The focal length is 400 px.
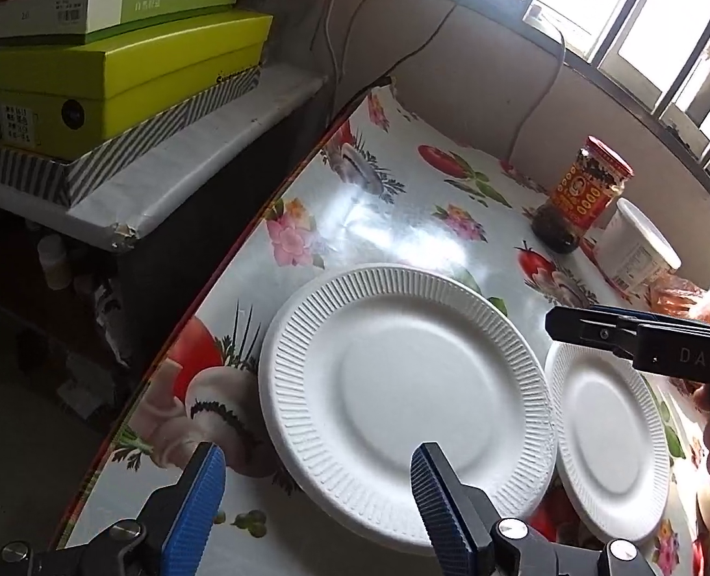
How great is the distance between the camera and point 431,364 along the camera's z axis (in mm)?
234

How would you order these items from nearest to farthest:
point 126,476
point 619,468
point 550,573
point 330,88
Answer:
point 550,573 < point 126,476 < point 619,468 < point 330,88

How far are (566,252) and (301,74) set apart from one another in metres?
0.45

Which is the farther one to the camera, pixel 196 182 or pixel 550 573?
pixel 196 182

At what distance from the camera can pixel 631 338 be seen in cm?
15.5

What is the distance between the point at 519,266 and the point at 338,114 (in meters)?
0.38

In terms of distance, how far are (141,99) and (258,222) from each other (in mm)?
151

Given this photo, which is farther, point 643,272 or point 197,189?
point 643,272

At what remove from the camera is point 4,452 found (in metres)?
0.53

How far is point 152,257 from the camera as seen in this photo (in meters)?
0.31

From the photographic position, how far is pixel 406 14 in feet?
1.64

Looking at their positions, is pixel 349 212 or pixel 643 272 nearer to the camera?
pixel 349 212

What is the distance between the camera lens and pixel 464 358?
0.798 feet

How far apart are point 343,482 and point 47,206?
270 mm

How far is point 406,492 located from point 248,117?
0.39 meters

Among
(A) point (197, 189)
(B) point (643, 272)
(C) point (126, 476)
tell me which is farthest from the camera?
(B) point (643, 272)

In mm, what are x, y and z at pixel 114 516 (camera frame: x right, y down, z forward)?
(-95, 88, 117)

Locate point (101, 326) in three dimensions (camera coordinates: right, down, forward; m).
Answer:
(-0.333, 0.041, 0.450)

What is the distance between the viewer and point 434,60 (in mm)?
538

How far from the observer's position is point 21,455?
54.9 centimetres

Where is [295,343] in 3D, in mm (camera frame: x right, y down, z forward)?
(-31, 28, 203)

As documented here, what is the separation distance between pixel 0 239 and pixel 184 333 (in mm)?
599

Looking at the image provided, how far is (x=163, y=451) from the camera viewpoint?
145 mm
